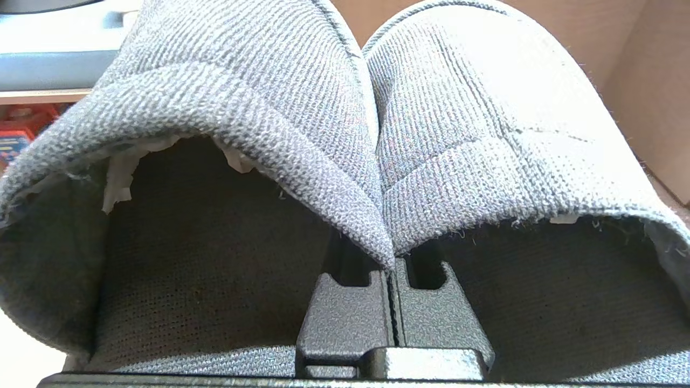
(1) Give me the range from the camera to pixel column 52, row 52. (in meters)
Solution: Approx. 0.695 m
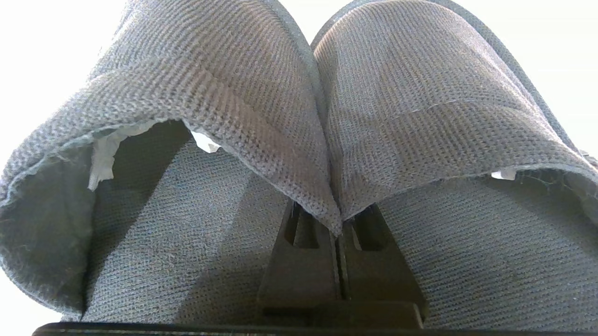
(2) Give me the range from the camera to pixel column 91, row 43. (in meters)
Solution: Approx. 0.407 m
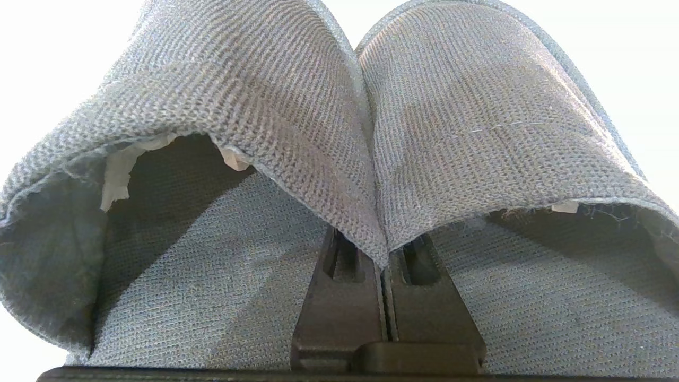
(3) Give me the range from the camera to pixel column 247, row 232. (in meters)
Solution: Approx. 0.152 m
